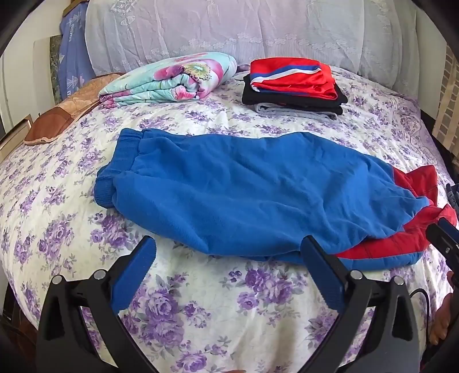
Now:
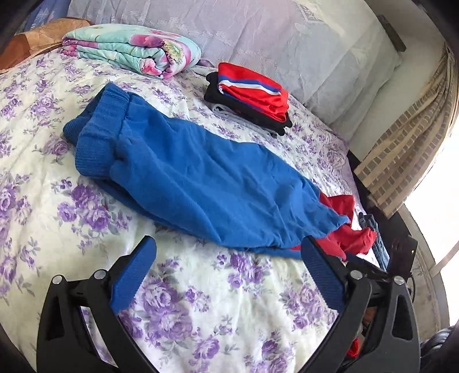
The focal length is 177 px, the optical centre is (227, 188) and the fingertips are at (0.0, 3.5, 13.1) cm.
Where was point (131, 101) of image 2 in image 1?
[142, 137]
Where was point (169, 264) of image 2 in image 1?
[176, 279]
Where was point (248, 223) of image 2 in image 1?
[267, 230]
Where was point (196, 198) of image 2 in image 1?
[192, 213]
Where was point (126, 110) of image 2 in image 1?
[137, 147]
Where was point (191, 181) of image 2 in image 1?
[203, 195]
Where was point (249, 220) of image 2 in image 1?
[271, 225]
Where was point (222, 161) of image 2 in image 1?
[251, 164]
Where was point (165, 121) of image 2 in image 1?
[174, 144]
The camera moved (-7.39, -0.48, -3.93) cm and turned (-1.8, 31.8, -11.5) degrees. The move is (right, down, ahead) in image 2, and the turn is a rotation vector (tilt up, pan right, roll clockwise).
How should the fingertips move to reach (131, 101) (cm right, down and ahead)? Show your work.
In image 1: (142, 137)
Lens distortion: large, but it has little effect on this depth
With the camera's turn undone = (142, 137) rotated by (1.8, -31.8, 11.5) degrees = (-26, 55)
Shift in x = -26 − 131 = -157 px
Pixels from centre = -26 − 227 = -253 px
Depth = (focal length × move right − pixels from centre × move ahead) ÷ shift = (177 × (-7.39) − (-253) × (-3.93)) ÷ (-157) = (-1308.03 − 994.29) ÷ (-157) = -2302.32 ÷ (-157) = 14.7 cm
Right of the camera ≈ -10.0 cm
Down from the camera ≈ -9.1 cm
Offset = (right, down, depth) − fingertips = (-10.0, -9.1, 14.7) − (0.0, 3.5, 13.1) = (-10.0, -12.6, 1.6) cm
Between the fingers? no
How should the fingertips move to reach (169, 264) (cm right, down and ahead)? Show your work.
In image 1: (176, 279)
Lens distortion: large, but it has little effect on this depth
With the camera's turn undone = (176, 279) rotated by (1.8, -31.8, 11.5) degrees = (5, 283)
Shift in x = 5 − 169 = -164 px
Pixels from centre = 5 − 227 = -222 px
Depth = (focal length × move right − pixels from centre × move ahead) ÷ shift = (177 × (-7.39) − (-222) × (-3.93)) ÷ (-164) = (-1308.03 − 872.46) ÷ (-164) = -2180.49 ÷ (-164) = 13.3 cm
Right of the camera ≈ -4.9 cm
Down from the camera ≈ 6.5 cm
Offset = (right, down, depth) − fingertips = (-4.9, 6.5, 13.3) − (0.0, 3.5, 13.1) = (-4.9, 3.0, 0.2) cm
Between the fingers? no
